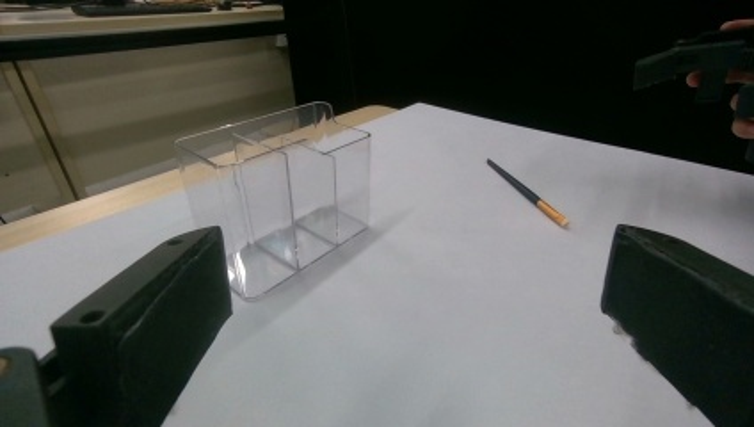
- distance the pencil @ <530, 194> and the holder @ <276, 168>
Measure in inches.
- 10.4 inches
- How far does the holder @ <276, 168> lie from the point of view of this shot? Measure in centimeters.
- 23.5 centimeters
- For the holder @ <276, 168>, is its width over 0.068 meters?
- yes
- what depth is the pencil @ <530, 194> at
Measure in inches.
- 15.2 inches
